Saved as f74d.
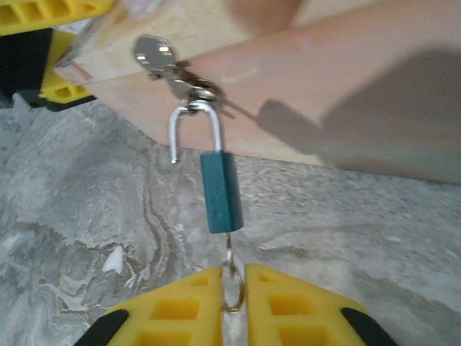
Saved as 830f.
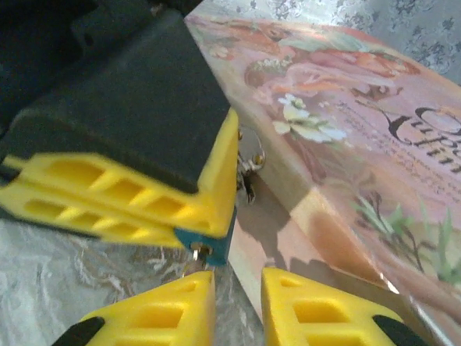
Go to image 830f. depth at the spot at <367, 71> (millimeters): 188
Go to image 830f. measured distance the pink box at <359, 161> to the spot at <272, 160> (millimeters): 35
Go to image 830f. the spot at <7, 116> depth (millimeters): 56
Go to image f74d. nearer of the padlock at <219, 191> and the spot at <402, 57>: spot at <402, 57>
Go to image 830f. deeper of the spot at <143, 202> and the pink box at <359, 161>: pink box at <359, 161>
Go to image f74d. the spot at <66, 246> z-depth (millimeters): 229
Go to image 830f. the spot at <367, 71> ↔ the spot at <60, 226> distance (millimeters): 186
